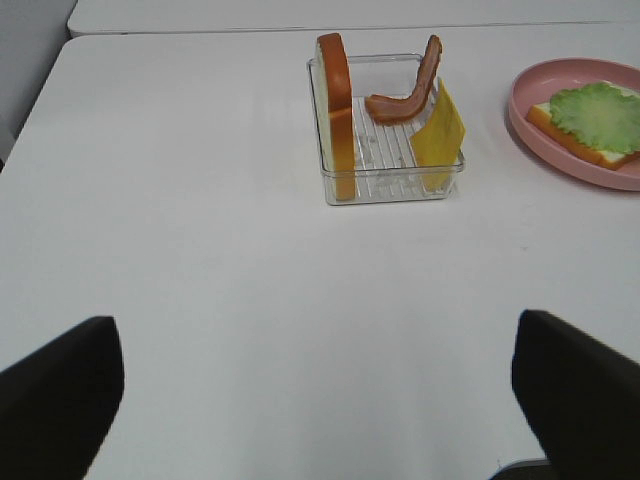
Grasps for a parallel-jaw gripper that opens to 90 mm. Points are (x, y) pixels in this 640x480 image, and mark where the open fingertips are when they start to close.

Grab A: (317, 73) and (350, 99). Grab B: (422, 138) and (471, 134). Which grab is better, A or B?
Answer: B

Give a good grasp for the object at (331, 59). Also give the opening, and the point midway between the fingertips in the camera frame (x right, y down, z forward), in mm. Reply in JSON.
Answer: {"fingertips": [[298, 99], [375, 97]], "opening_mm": 67, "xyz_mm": [17, -104, 429]}

